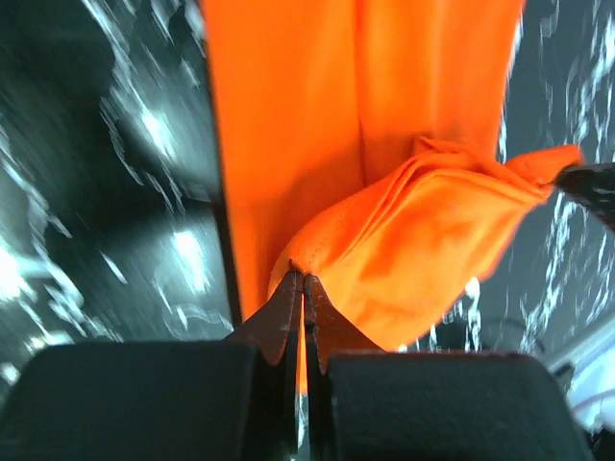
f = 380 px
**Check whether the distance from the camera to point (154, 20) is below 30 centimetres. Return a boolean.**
true

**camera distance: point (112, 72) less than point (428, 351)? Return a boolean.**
true

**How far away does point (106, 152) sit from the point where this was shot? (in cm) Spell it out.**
fourteen centimetres

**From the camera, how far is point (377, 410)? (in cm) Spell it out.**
three centimetres

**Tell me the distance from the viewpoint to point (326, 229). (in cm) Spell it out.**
sixteen centimetres

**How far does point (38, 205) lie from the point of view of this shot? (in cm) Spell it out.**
fourteen centimetres

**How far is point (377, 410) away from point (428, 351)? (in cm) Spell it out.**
thirty-two centimetres

